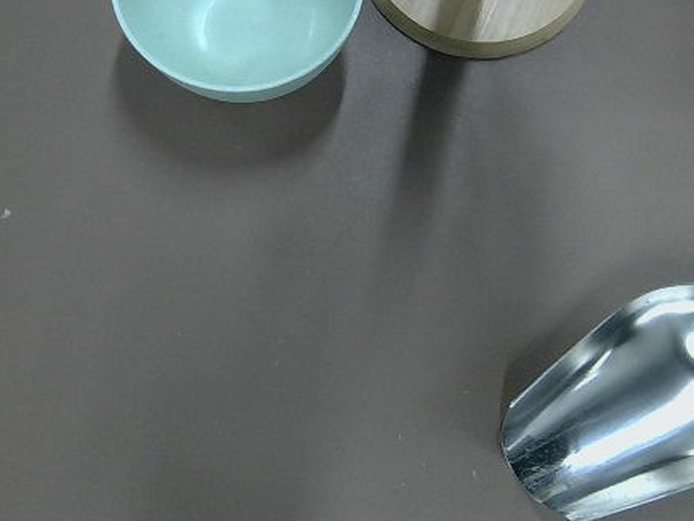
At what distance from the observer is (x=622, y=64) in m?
0.447

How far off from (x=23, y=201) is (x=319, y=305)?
0.177 m

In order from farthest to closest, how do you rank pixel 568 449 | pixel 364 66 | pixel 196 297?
pixel 364 66 → pixel 196 297 → pixel 568 449

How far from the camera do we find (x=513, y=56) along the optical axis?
44.7cm

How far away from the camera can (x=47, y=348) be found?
0.407 metres

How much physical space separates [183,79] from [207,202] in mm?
75

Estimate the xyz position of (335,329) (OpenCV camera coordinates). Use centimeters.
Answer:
(-0.6, 3.8, 41.2)

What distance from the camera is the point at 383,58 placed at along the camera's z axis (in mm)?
446

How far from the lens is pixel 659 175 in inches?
17.04

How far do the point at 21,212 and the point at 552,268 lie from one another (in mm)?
302

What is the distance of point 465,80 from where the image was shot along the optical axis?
0.443m

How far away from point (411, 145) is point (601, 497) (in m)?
0.218

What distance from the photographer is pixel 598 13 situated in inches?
17.87

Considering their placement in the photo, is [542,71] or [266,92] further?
[542,71]

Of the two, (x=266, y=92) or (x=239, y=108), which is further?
(x=239, y=108)

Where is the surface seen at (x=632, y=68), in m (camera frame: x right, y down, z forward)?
(0.175, -0.118, 0.447)

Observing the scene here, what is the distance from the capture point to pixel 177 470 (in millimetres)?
395

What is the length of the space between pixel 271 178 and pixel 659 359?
0.235 metres

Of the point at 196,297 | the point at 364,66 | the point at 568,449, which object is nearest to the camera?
the point at 568,449

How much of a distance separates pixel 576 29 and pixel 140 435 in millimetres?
348

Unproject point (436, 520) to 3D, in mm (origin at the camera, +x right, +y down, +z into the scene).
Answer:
(47, 136, 392)

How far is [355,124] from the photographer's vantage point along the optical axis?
0.436 meters
